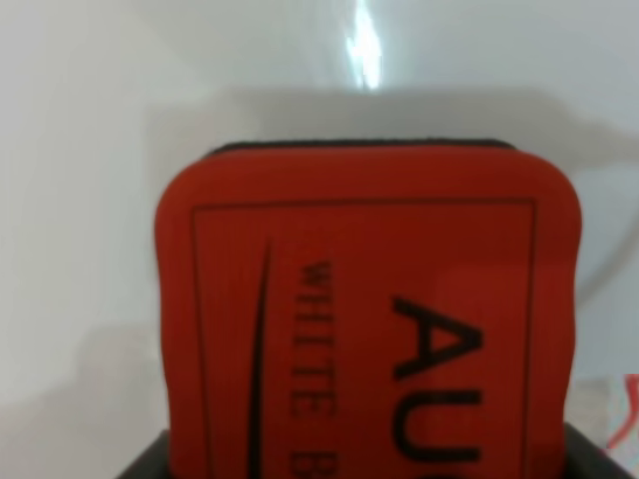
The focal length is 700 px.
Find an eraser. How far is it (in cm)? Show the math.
Location: (368, 352)
Edge pixels: (162, 350), (572, 350)
Span in the image = 572 − 162 = 410 px
Real span ≈ 5.3 cm
Distance = focal length × real span ÷ span in the image = 700 × 5.3 ÷ 410 = 9.0 cm
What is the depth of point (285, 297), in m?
0.090
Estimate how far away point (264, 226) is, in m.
0.089
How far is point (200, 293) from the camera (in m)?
0.090
